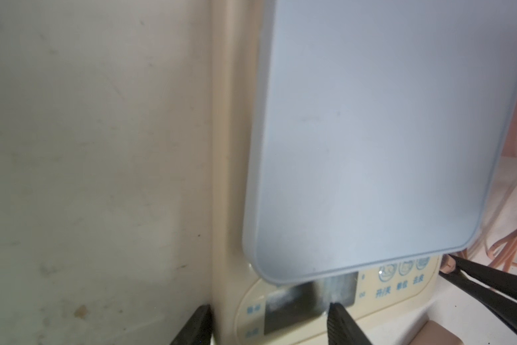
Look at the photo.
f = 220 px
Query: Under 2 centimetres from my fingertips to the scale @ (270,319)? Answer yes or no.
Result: yes
